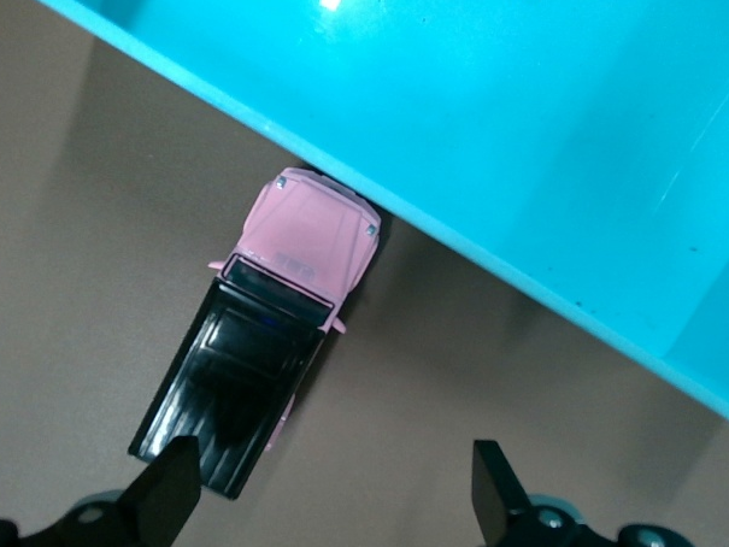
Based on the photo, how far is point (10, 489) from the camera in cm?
21.3

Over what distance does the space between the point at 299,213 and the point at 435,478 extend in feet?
0.472

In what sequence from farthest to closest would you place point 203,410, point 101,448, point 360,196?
point 101,448
point 360,196
point 203,410

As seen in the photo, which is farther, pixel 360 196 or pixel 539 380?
pixel 539 380

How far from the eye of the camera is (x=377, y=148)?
206 millimetres

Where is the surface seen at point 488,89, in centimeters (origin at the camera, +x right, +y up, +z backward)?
(5.5, 8.2, -20.7)

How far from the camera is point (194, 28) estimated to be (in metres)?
0.196

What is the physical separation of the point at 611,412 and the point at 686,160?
0.411 ft

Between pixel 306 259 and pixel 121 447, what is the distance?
13.1cm

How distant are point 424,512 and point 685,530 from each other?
13.7cm

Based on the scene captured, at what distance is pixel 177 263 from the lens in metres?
0.207

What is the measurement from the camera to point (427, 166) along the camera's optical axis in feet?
0.683

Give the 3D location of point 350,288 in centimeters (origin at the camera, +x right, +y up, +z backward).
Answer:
(-0.6, -0.6, -18.2)

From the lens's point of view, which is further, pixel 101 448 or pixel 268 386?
pixel 101 448

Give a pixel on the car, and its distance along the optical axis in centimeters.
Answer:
(268,316), 16.7 centimeters

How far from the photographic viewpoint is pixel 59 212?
0.663 feet

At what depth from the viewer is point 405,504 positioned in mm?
224

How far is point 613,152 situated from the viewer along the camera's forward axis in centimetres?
21.3
